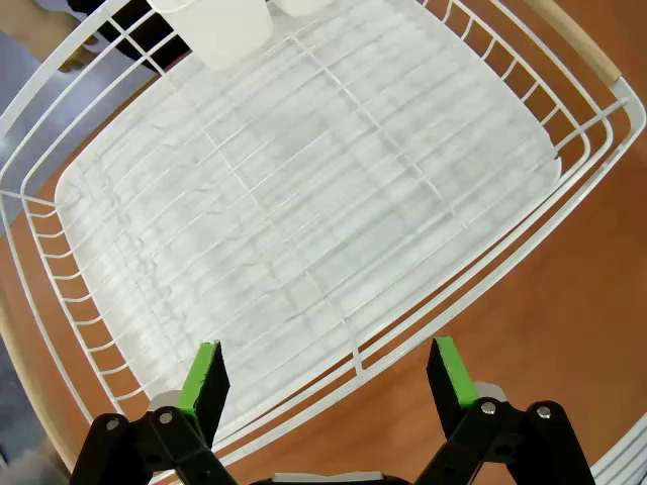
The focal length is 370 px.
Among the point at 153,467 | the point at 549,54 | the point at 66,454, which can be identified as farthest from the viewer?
the point at 549,54

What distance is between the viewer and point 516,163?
0.28 m

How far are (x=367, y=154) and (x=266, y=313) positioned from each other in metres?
0.16

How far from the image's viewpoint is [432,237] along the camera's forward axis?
0.935ft

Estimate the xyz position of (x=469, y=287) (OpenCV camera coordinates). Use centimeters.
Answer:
(11.7, 3.2, 27.7)

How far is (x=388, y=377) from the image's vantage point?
277mm

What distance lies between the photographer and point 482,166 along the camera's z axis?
0.29 m

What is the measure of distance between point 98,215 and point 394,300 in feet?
0.98

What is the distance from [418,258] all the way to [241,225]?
0.15 metres

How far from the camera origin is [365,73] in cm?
30.7

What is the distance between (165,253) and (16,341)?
157mm

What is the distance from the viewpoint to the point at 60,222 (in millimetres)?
332

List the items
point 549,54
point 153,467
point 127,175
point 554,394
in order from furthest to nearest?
point 127,175 > point 554,394 > point 549,54 > point 153,467

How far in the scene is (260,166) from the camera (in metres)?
0.31

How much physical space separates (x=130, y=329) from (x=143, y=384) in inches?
2.09

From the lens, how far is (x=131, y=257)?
0.32 m

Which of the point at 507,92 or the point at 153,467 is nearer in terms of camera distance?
the point at 153,467

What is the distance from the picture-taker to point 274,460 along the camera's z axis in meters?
0.28

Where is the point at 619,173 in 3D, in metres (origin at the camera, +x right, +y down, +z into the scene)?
(0.288, -0.073, 0.268)

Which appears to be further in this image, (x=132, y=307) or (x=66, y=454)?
(x=132, y=307)

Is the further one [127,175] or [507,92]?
[127,175]

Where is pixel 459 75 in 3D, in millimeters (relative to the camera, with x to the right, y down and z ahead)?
(126, -160, 297)

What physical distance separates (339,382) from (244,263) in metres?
0.12
